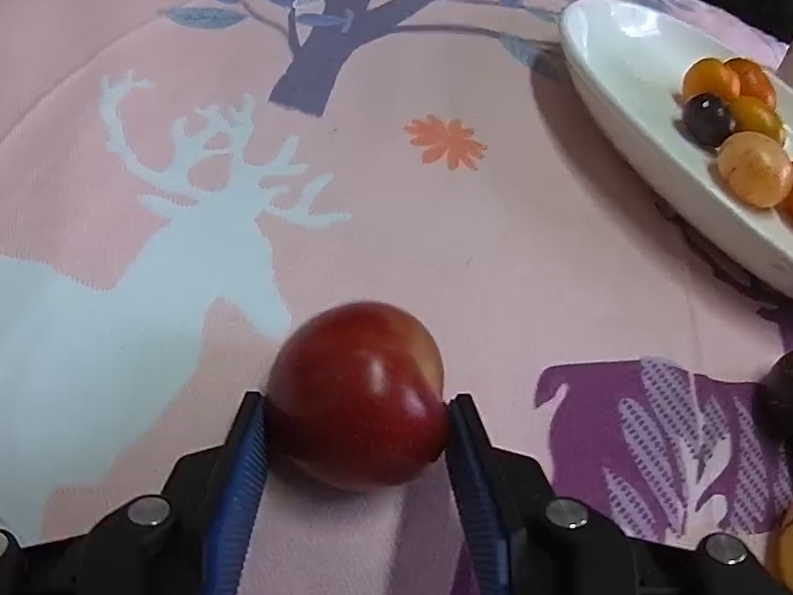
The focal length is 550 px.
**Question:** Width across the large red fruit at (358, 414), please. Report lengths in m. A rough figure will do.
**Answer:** About 0.04 meters.

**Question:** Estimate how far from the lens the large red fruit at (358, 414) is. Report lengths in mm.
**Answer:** About 101 millimeters.

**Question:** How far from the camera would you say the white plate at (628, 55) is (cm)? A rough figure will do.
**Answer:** About 28 centimeters.

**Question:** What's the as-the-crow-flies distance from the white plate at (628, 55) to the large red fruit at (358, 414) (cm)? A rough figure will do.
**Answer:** About 29 centimeters.

